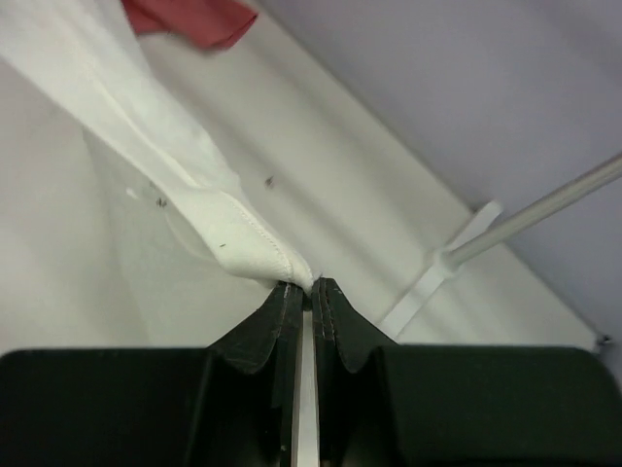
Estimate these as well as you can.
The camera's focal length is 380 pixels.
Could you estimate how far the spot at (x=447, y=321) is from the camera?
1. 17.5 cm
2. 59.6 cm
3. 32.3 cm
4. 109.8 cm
2

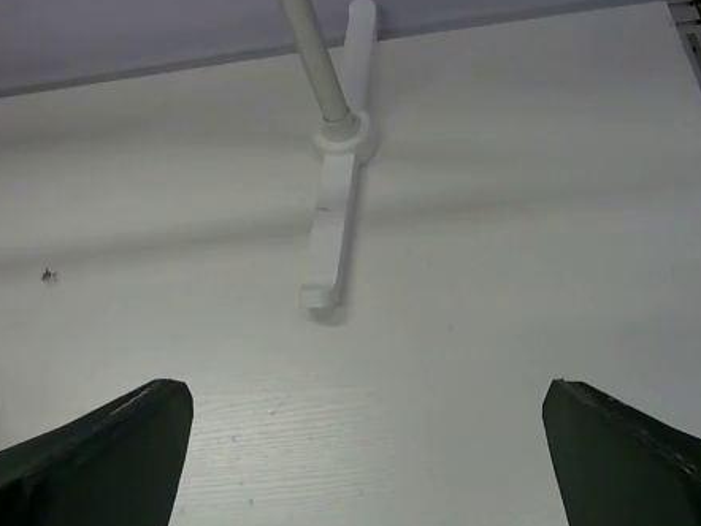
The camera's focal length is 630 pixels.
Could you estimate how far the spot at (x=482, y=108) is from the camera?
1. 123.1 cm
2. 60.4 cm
2

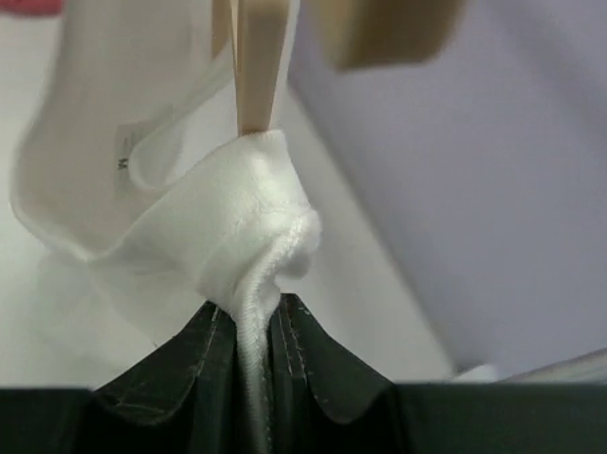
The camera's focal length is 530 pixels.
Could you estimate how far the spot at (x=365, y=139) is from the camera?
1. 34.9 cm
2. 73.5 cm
2

